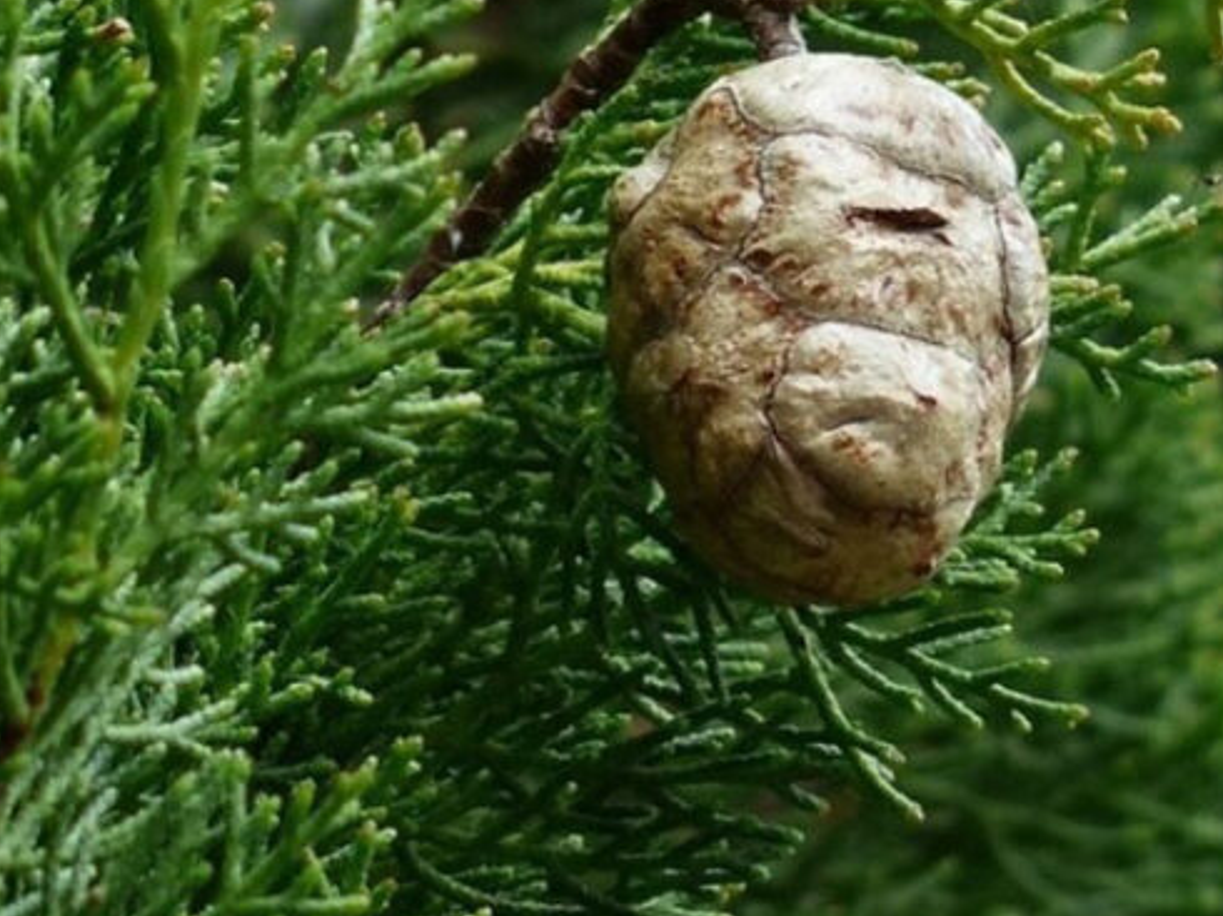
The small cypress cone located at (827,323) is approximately 1in in width.
